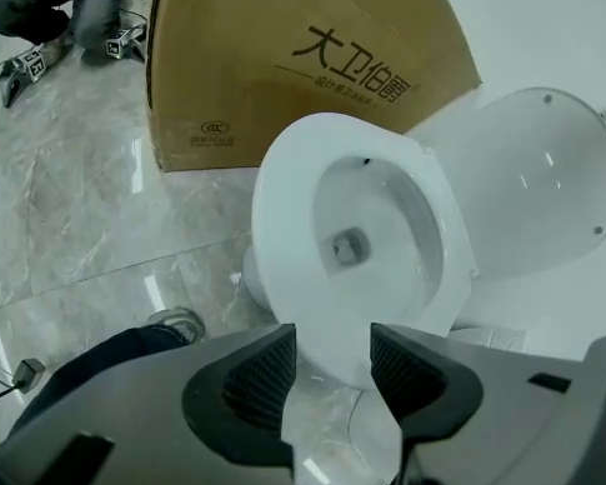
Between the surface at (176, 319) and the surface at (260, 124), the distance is 46.9 cm.
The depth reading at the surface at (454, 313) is 24.9 cm.
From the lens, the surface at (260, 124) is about 39.9 cm away.
